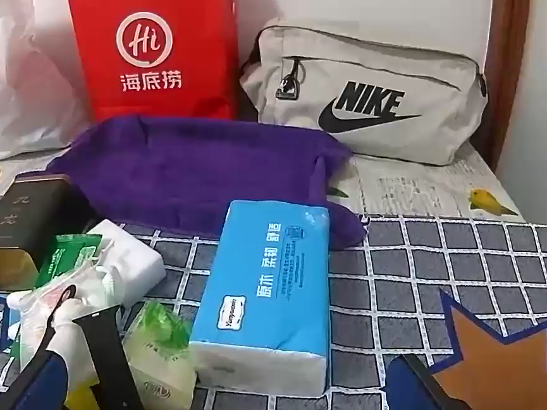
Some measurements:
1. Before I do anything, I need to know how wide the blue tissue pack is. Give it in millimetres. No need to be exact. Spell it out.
eighty-five millimetres
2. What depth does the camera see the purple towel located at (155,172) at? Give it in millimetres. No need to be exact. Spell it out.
four hundred ninety-four millimetres
